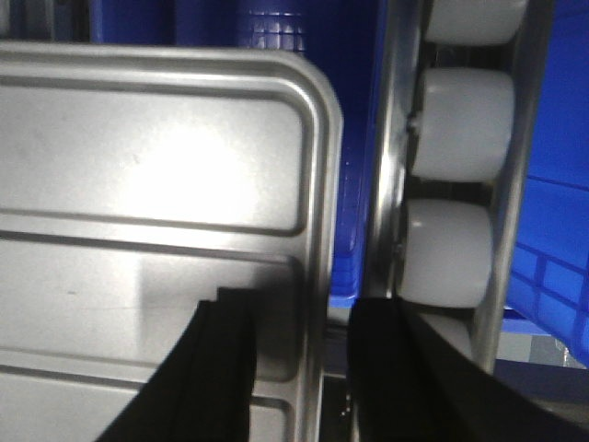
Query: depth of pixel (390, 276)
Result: 13.2 cm
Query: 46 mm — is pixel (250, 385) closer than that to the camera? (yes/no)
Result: No
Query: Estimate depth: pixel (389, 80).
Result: 12.7 cm
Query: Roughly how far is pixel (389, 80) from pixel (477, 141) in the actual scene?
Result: 2.9 cm
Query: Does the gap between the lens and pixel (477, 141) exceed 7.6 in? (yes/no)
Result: No
